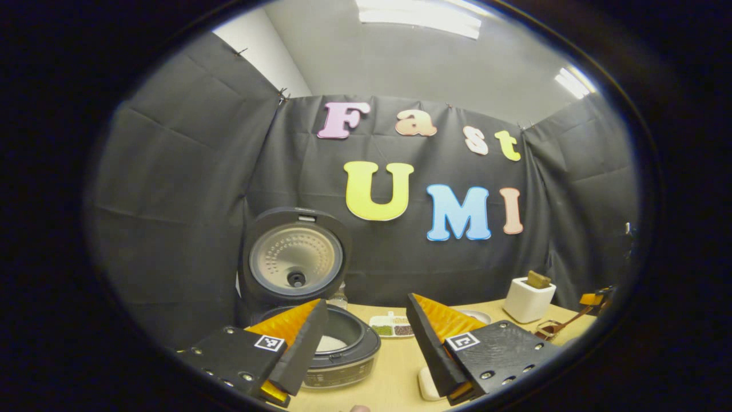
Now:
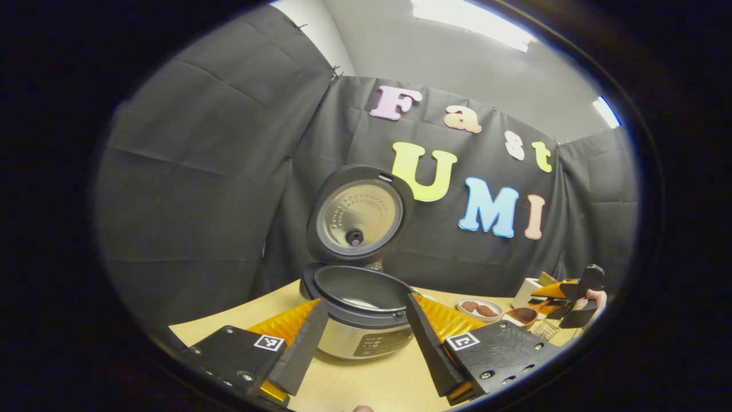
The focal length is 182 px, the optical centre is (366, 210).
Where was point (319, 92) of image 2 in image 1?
[266, 121]
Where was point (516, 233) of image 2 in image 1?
[494, 233]
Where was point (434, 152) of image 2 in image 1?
[388, 166]
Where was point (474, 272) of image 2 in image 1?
[455, 282]
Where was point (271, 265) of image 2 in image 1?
[250, 302]
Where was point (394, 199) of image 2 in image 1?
[327, 236]
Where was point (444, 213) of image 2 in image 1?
[409, 228]
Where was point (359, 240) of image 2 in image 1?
[301, 281]
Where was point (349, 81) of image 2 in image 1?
[295, 103]
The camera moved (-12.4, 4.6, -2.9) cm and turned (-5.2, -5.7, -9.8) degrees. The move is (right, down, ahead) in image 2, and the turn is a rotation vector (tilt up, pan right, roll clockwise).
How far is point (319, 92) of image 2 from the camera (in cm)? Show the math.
In image 1: (266, 121)
Lens distortion: too large to triangulate
Depth ~ 97.8 cm
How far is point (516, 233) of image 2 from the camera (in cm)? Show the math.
In image 1: (494, 233)
Lens distortion: too large to triangulate
Depth ~ 81.4 cm
